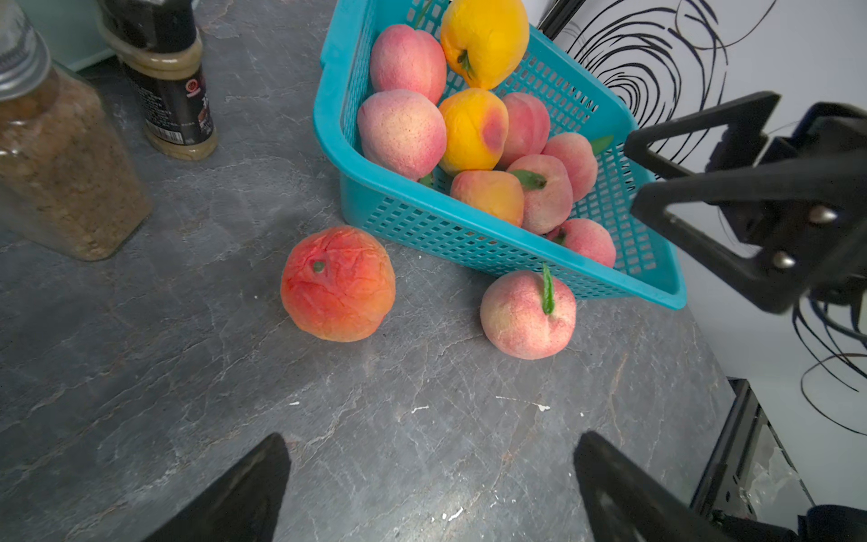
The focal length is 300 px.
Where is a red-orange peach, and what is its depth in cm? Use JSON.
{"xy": [337, 283], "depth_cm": 17.2}
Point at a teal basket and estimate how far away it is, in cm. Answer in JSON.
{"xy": [324, 117], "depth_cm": 15.4}
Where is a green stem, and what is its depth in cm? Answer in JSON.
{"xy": [548, 295], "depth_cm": 24.8}
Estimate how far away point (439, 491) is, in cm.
22.4
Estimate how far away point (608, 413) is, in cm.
33.9
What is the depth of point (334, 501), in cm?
19.1
